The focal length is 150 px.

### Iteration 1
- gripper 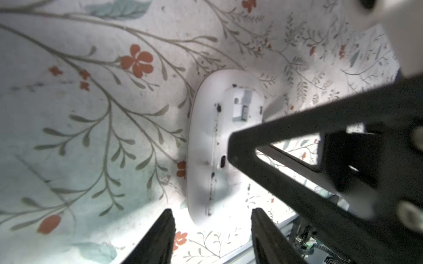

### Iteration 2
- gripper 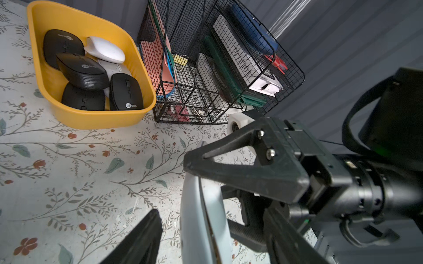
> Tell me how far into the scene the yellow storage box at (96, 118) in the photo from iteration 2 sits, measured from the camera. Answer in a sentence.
Its depth is about 234 mm.
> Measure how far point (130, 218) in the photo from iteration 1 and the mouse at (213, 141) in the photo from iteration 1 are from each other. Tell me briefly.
Around 73 mm.
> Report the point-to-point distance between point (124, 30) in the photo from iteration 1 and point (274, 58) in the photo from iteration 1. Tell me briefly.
Around 116 mm.
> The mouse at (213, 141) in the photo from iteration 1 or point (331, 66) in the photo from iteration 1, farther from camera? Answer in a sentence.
Point (331, 66) in the photo from iteration 1, it's more distant.
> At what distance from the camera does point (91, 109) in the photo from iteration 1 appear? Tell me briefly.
73 mm, roughly.
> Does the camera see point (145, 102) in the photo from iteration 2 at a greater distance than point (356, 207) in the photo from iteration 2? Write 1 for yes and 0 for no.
1
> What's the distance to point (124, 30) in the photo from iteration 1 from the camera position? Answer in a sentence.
It's roughly 72 mm from the lens.
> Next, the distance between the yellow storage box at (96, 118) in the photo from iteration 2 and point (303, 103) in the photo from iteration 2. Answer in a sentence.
It's about 652 mm.
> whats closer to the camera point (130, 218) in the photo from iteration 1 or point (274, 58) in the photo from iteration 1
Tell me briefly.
point (130, 218) in the photo from iteration 1
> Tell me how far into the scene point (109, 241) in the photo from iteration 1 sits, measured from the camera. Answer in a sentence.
It's about 94 mm away.
